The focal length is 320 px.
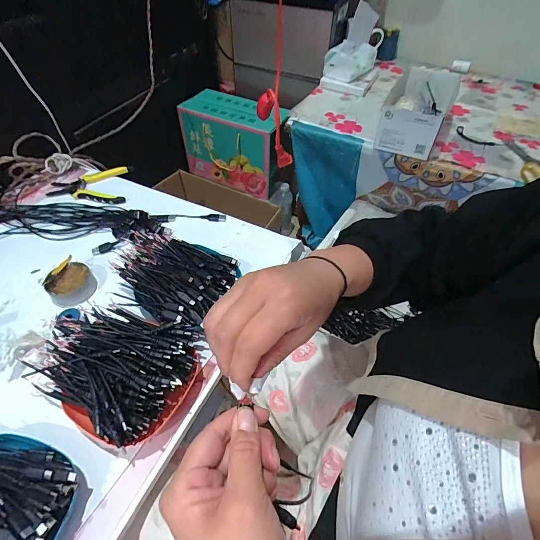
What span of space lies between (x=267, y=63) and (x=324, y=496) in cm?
108.0

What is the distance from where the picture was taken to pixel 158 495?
0.37m

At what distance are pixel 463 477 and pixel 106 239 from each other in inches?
22.67

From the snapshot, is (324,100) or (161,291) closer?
(161,291)

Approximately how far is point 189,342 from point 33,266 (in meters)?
0.34

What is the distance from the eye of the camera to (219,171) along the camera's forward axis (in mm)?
1071

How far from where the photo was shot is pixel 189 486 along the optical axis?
0.20 meters

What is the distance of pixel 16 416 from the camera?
387 mm

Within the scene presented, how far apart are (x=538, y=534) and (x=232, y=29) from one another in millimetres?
1184

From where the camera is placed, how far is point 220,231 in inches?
22.92

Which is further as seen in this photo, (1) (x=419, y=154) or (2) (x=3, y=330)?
(1) (x=419, y=154)

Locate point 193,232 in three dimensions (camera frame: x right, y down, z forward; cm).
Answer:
(-13.7, -6.6, 57.8)

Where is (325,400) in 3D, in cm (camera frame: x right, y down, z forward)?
(7.9, 18.8, 46.7)

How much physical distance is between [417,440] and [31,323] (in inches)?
19.92

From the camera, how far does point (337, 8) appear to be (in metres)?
0.82

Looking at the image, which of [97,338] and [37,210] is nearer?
[97,338]

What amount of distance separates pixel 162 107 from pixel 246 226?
2.150 feet

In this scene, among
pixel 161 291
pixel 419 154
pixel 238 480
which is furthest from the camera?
pixel 419 154

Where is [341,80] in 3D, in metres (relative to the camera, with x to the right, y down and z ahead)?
(0.197, -0.522, 0.895)

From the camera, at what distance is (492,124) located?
80.0 cm

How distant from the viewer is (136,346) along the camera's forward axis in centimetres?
37.7

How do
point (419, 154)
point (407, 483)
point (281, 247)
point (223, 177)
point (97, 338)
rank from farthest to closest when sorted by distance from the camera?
1. point (223, 177)
2. point (419, 154)
3. point (281, 247)
4. point (97, 338)
5. point (407, 483)

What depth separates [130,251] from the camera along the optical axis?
0.49 meters
